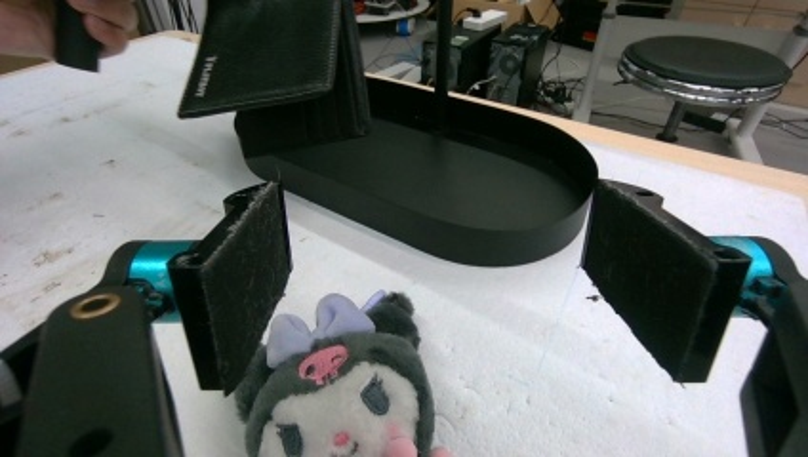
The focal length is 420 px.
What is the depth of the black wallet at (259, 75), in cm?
25.4
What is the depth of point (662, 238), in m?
0.081
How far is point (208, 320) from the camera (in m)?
0.074
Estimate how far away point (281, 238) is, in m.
0.112
